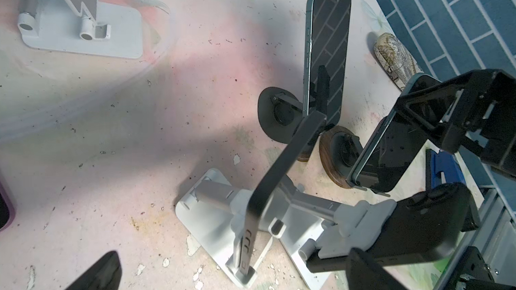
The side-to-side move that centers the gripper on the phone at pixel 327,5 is 10.2 centimetres right.
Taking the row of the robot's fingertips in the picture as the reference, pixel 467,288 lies below it.
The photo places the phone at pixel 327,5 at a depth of 23.4 centimetres.
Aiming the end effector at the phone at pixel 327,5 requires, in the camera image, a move up.
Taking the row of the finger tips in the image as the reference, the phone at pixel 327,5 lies above it.
